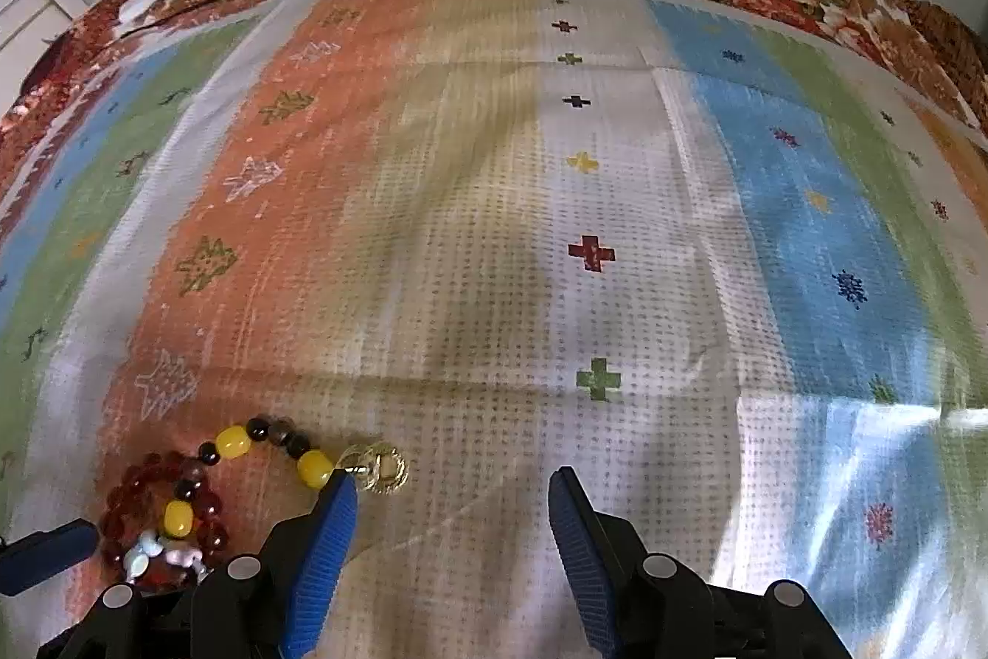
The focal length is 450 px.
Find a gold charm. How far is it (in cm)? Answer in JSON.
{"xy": [377, 467], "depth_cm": 15.9}
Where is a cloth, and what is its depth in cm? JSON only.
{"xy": [492, 201], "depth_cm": 19.8}
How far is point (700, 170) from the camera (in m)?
0.197
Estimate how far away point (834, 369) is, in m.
0.148
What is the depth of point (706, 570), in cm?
12.9
